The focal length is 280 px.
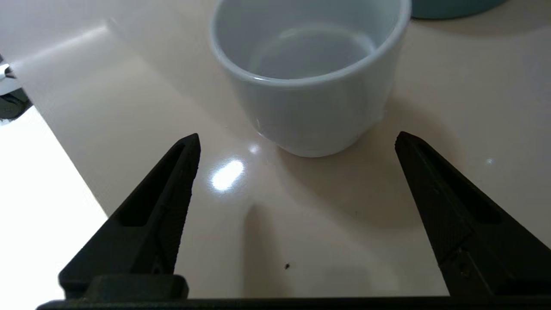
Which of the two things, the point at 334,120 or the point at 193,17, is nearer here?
the point at 334,120

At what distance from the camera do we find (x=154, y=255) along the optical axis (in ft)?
0.245

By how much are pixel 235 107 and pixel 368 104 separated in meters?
0.101

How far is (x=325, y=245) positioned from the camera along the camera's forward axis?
14.3 centimetres

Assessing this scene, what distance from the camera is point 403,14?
105mm

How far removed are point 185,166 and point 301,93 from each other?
51 mm

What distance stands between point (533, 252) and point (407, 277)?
7.0 cm

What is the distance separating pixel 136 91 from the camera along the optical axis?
228 mm

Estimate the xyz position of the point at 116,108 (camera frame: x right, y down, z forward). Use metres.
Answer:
(-0.129, -0.037, 0.224)

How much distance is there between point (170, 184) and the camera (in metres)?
0.092

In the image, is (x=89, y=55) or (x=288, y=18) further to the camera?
(x=89, y=55)

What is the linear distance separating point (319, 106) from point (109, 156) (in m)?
0.167

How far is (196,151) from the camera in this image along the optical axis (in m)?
0.117

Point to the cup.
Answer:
(308,73)

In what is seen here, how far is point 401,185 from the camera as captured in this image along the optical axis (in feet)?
0.484

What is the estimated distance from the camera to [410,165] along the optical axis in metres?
0.110

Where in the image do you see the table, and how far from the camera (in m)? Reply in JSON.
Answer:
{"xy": [227, 174], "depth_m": 0.174}

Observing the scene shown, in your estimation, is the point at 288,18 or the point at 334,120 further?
the point at 288,18

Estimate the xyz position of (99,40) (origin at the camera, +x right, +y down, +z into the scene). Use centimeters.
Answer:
(-17.5, -11.2, 27.5)
